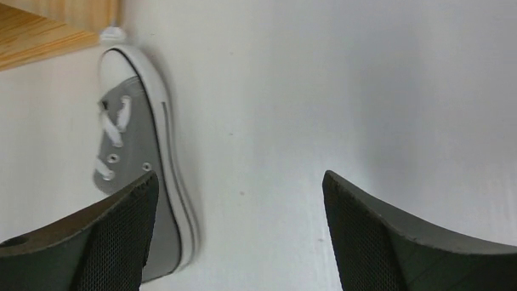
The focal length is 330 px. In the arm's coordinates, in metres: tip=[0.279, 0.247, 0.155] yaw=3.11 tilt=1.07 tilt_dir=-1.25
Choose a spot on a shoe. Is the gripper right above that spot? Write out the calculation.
Shoe: at (136, 146)
Spot straight below the gripper: (335, 173)
Gap right in the image ≈ -0.176 m
Gap up in the image ≈ 0.026 m
Image right, in the arm's axes = (cos(yaw), sin(yaw)) = (cos(3.11), sin(3.11)) = (-1.000, 0.032)
Image up, in the arm's axes = (-sin(yaw), cos(yaw)) = (-0.032, -1.000)
Move = gap right · image right + gap up · image up = -0.176 · (-1.000, 0.032) + 0.026 · (-0.032, -1.000) = (0.175, -0.032) m
Goal = tip + move = (0.279, 0.247) + (0.175, -0.032) = (0.454, 0.215) m
Distance to move = √(0.175² + (-0.032)²) = 0.178 m
Lined up (within 0.02 m)? 0.178 ≥ 0.02, so no
